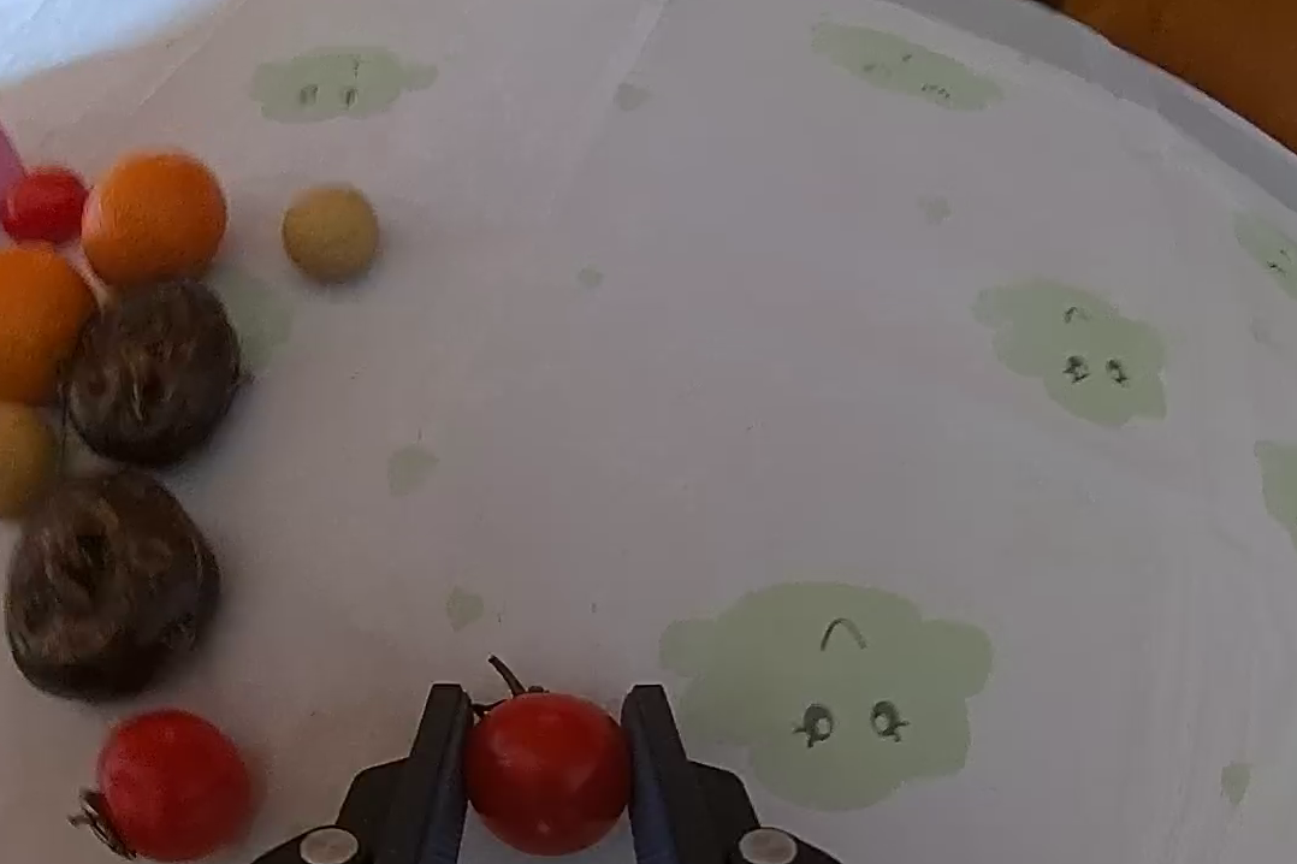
Q1. width of the red stemmed tomato at 544,752 less than 1 cm?
A1. no

Q2. Okay, so there's the orange at 155,214. Is the red stemmed tomato at 544,752 closer to the camera than that, or farther?
A2. closer

Q3. Looking at the picture, would you say the red stemmed tomato at 544,752 is left or right of the orange at 155,214?
A3. right

Q4. In the image, to move the orange at 155,214 to the red stemmed tomato at 544,752, is the direction down or up?
A4. down

